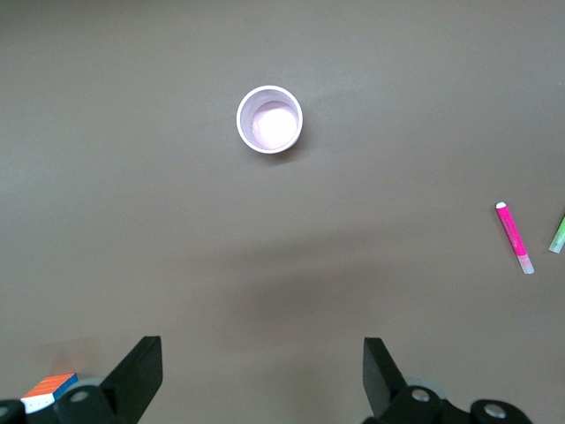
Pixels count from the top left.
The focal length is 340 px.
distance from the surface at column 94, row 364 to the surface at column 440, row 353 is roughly 63.9 centimeters
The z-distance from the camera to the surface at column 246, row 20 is 52.6 centimeters.
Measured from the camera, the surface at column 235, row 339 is 61.6 centimeters away.
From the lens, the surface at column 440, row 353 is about 60.2 centimeters away.
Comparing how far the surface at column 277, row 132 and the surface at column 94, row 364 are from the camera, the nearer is the surface at column 277, row 132.
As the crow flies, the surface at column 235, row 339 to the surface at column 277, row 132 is 37.1 centimeters.
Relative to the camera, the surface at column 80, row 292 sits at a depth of 61.6 centimeters.
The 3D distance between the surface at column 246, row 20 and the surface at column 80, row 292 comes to 54.8 centimeters.
